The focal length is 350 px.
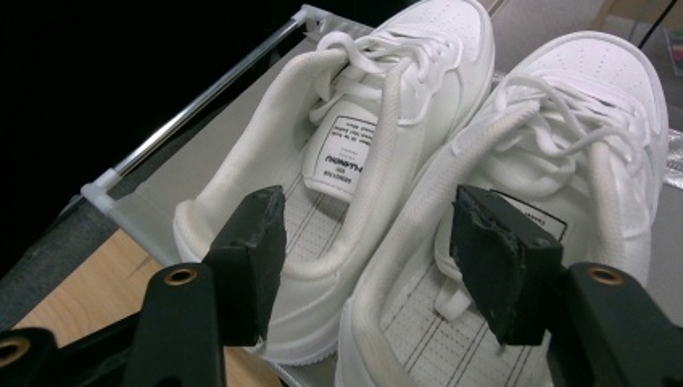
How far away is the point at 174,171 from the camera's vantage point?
0.889 feet

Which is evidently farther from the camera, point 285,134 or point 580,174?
point 285,134

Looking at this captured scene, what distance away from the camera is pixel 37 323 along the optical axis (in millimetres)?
423

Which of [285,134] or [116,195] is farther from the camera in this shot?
[116,195]

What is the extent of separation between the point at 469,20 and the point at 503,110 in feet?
0.435

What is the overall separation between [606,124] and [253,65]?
28.6cm

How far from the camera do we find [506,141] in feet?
0.519

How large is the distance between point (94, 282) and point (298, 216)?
384 millimetres

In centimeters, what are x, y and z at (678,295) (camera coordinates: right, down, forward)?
(18.2, 5.5, 18.8)

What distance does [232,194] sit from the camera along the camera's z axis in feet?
0.540

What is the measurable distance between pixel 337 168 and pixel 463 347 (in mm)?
104

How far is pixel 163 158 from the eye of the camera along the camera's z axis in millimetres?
287

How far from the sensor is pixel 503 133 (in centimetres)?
12.9

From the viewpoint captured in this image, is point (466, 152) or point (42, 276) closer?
point (466, 152)

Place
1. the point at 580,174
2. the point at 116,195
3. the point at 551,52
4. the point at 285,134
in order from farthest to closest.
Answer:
the point at 116,195 → the point at 551,52 → the point at 285,134 → the point at 580,174

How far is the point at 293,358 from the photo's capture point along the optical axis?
0.165m

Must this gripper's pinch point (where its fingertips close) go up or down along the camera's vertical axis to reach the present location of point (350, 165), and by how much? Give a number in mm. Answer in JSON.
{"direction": "up", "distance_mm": 21}

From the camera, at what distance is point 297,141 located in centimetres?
21.8

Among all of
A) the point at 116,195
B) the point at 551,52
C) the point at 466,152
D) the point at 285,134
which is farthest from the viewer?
the point at 116,195

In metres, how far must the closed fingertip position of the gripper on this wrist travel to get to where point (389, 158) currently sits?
0.035

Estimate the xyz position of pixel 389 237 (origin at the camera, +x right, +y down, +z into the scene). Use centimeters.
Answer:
(1.8, 1.7, 13.3)

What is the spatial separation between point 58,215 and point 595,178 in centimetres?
161.0

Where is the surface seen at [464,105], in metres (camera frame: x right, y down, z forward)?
(0.073, -0.051, 0.205)

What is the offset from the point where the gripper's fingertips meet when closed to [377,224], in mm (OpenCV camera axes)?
(6, 6, 27)

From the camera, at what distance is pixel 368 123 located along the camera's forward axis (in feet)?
0.625

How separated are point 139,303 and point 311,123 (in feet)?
1.139

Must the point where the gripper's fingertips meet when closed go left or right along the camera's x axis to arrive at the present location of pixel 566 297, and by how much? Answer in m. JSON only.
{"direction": "right", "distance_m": 0.035}
